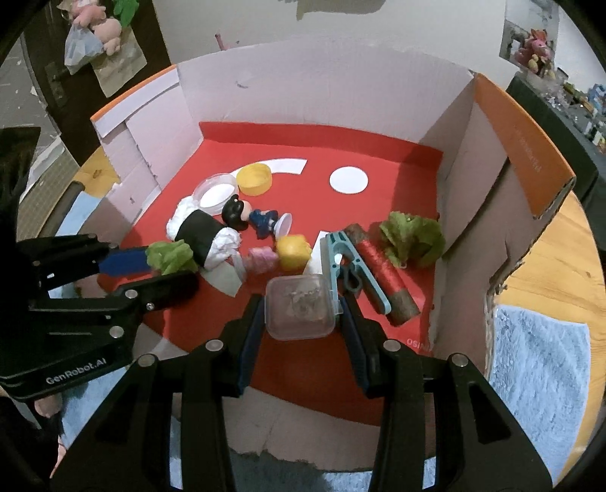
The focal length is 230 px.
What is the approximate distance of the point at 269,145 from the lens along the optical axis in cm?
22.3

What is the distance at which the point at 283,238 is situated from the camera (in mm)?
144

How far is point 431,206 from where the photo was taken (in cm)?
16.6

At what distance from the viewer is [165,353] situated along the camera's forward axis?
12.0cm

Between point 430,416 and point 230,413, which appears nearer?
point 430,416

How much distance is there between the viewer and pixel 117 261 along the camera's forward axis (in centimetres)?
11.9

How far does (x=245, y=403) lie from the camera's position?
0.105 meters

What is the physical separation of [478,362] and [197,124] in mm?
313

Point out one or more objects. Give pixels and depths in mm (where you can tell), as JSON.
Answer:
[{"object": "clear box", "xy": [300, 310]}, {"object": "clothespin", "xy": [352, 265], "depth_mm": 133}]

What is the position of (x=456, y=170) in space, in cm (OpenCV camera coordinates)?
(12.5, -5.7, 15.1)

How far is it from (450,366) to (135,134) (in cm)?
26.6

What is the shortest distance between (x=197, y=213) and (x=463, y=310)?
182mm

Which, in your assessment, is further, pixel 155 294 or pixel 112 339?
pixel 155 294

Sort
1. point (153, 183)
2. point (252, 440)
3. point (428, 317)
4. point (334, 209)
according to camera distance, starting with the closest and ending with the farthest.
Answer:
point (252, 440) < point (428, 317) < point (334, 209) < point (153, 183)

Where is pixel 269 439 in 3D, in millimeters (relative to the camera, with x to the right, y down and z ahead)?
(-17, 106, 92)

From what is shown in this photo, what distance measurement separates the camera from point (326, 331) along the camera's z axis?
0.338 ft

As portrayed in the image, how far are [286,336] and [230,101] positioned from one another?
21.3cm

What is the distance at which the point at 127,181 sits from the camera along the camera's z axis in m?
0.168
